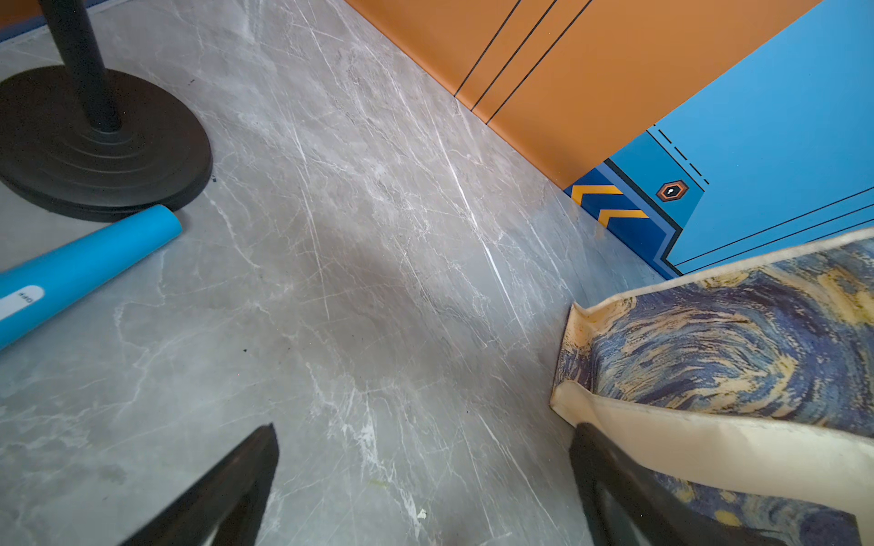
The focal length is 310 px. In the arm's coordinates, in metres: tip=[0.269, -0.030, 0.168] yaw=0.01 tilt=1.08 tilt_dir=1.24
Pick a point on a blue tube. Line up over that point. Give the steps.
Blue tube: pixel (84, 269)
Going straight down, the gripper lands at: (306, 448)
Offset right in the picture ≈ -0.140 m
Offset up in the picture ≈ 0.080 m
Picture right, in the arm's axes = (cos(yaw), sin(yaw)) = (cos(0.01), sin(0.01)) = (1.000, 0.010)
Picture up, in the arm's axes = (-sin(yaw), cos(yaw)) = (-0.010, 1.000)
Move = offset right × picture right + offset up × picture up = -0.140 × (1.000, 0.010) + 0.080 × (-0.010, 1.000) = (-0.141, 0.079) m
Target = tip + move = (0.269, -0.030) + (-0.141, 0.079) = (0.128, 0.049) m
Length of the move = √((-0.141)² + 0.079²) = 0.162 m
Lined up already (within 0.02 m)? 0.162 ≥ 0.02, so no
